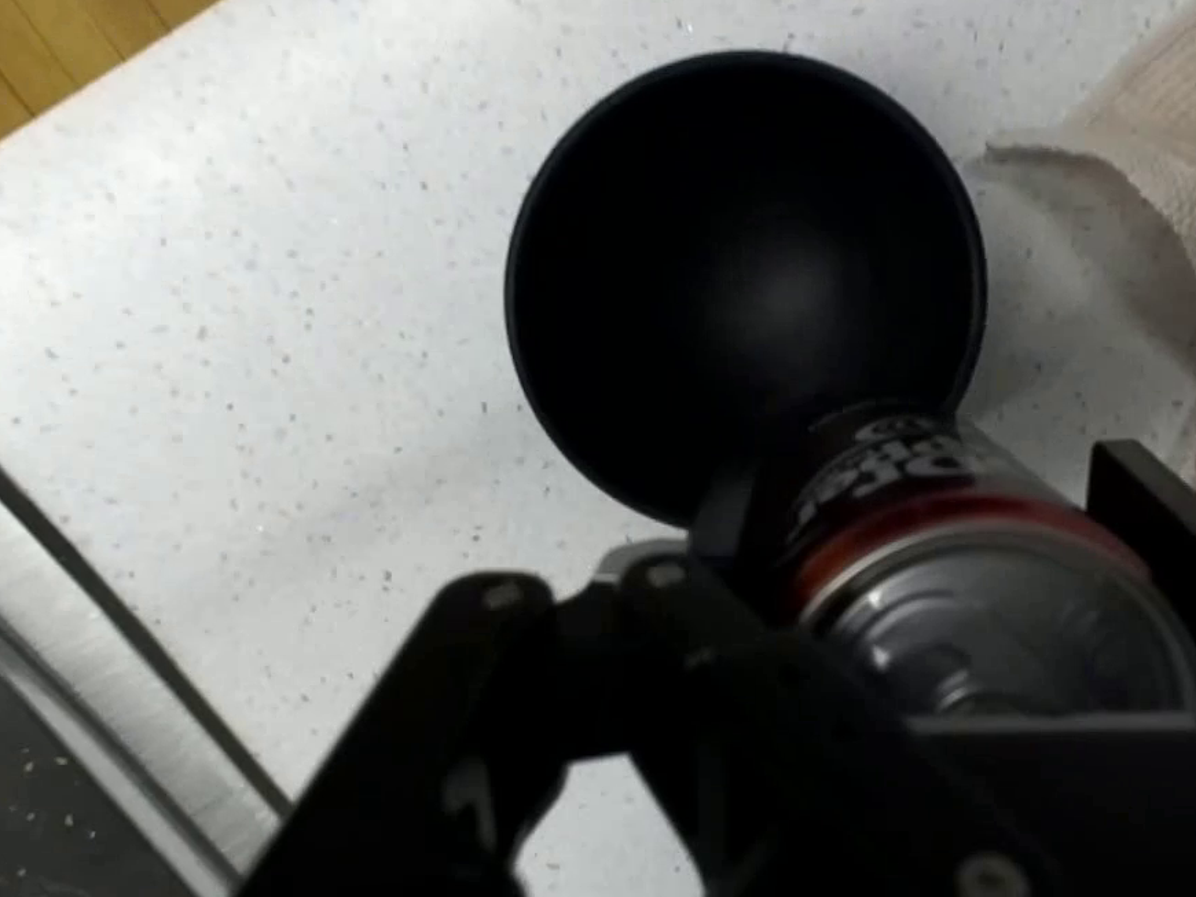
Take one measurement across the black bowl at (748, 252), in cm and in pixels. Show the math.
True size ≈ 12.1 cm
Opposite edges: (514, 364), (955, 173)
Apparent size = √((955 − 514)² + (364 − 173)²) = 481 px
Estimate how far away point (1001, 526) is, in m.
0.133
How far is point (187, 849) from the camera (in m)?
0.339
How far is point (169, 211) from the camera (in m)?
0.291
